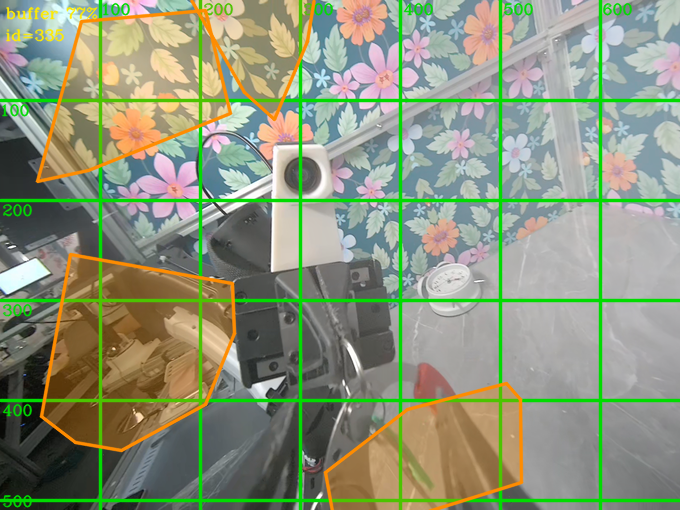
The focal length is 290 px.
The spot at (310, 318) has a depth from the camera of 140mm.
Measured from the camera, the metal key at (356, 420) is 106mm away.
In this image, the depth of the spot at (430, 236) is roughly 743mm.
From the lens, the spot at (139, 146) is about 623mm away.
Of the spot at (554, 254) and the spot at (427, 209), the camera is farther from the spot at (427, 209).
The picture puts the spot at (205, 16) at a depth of 561mm.
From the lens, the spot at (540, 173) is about 708mm away.
